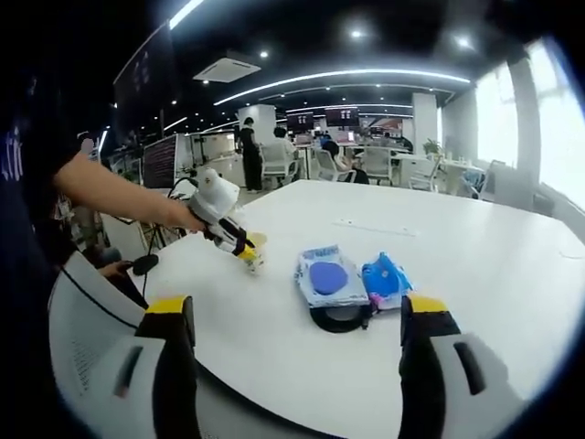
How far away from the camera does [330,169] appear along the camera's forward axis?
2632 millimetres

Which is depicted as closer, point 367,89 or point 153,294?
point 153,294

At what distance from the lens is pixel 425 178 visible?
2.514 metres

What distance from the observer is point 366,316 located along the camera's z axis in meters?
0.277

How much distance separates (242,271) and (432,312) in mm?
433

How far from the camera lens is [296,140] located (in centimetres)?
375.8

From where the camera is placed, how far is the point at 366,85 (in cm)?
422.8

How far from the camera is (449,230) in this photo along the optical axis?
20.85 inches

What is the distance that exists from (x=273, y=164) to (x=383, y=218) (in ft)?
8.916

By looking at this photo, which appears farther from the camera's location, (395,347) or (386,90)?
(386,90)

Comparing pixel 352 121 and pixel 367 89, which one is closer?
pixel 352 121

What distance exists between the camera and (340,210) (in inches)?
30.12

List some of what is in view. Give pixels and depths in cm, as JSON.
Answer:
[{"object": "cup", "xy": [255, 263], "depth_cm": 41.1}, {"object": "blue packet", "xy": [384, 279], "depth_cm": 34.6}, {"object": "wipes pack", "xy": [320, 274], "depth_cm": 39.1}]

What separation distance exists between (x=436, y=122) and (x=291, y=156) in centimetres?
455.3

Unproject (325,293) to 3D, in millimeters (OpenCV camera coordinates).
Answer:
(55, 144, 332)

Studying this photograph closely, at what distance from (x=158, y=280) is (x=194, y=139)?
6.143 meters

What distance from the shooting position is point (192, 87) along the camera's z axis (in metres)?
3.158

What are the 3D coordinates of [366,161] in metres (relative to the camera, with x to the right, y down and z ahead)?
(1.229, -0.934, 3.106)
